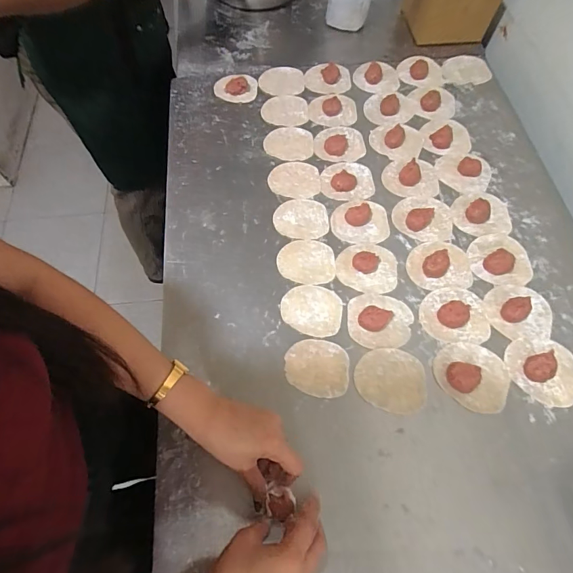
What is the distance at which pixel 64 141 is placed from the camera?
4.663 feet

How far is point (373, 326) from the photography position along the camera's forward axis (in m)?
0.516

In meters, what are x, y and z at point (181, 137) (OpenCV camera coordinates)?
(-0.178, -0.254, 0.644)

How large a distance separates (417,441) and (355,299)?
0.593ft

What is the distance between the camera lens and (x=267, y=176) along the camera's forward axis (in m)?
0.615

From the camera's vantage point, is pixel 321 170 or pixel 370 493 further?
pixel 321 170

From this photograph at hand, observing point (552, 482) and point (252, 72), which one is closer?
point (552, 482)

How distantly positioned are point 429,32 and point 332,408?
722 mm

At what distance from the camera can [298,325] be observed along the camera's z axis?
525 mm

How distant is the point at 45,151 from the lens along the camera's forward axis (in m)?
1.444

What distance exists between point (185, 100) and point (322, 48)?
11.53 inches

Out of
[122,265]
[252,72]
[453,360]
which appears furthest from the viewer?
[122,265]

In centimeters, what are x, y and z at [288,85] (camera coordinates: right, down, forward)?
(0.4, -36.0, 68.6)

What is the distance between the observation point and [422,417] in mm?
488

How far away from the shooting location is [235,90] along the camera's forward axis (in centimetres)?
67.5

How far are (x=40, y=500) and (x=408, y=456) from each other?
1.258 ft

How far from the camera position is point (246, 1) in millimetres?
754

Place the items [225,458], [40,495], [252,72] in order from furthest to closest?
[252,72]
[225,458]
[40,495]

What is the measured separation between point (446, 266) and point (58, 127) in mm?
1492

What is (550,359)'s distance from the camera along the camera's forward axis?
0.497m

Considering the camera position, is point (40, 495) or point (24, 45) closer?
point (40, 495)

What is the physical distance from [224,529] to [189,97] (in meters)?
0.645

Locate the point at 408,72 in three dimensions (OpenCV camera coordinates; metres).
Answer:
(0.221, -0.390, 0.709)
